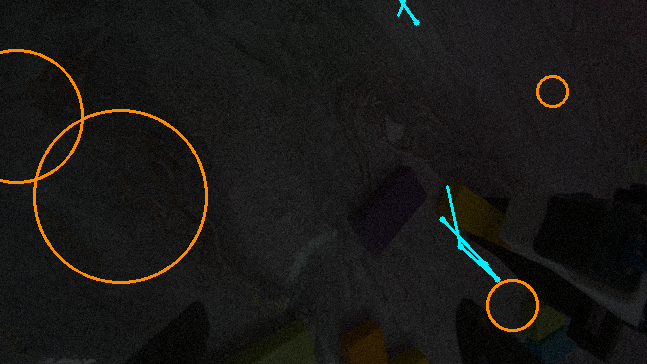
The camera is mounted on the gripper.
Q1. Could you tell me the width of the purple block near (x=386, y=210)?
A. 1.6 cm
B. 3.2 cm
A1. B

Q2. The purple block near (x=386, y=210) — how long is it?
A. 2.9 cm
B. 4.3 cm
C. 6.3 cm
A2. C

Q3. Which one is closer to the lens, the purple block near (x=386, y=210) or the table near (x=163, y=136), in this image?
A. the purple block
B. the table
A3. B

